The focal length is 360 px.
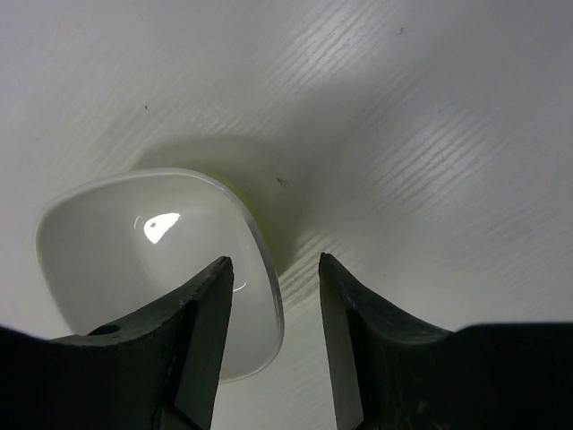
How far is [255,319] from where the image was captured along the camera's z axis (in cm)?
18.2

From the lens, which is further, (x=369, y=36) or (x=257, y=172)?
(x=257, y=172)

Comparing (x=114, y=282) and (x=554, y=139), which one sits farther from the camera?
(x=114, y=282)

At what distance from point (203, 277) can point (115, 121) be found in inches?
4.36

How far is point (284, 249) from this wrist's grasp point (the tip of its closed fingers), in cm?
4.2

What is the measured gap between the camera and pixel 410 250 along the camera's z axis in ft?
0.61

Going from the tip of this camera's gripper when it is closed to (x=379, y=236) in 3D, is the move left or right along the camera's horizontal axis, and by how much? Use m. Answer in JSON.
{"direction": "right", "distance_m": 0.052}

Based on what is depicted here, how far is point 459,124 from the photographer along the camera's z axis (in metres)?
0.16

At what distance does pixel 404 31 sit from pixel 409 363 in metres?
0.15

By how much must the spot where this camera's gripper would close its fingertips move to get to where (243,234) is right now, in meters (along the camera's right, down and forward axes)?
(-0.018, -0.011, 0.034)

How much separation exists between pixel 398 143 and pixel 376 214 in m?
0.04

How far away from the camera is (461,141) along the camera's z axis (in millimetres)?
165

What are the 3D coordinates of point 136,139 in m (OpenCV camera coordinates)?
(-0.077, -0.040, 0.179)

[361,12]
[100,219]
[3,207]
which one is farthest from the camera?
[3,207]

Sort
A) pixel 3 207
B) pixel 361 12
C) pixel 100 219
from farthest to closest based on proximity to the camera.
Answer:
pixel 3 207 → pixel 100 219 → pixel 361 12

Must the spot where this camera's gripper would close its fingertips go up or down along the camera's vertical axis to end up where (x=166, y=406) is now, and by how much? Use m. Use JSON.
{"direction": "down", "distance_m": 0.017}

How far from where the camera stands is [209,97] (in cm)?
16.9

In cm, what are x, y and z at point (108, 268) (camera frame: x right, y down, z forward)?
(-9.3, 2.6, 18.1)

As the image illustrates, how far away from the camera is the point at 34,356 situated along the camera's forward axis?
37 mm

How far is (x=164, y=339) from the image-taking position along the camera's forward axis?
2.74 inches

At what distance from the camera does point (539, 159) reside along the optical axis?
16.4cm

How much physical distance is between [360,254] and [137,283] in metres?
0.12

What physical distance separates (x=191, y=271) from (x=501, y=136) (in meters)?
0.17

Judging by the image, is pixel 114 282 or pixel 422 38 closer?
pixel 422 38

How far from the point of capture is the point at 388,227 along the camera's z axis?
0.18 meters

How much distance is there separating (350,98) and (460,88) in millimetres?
49

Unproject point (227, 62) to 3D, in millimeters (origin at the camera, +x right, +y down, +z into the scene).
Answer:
(-28, -72, 163)
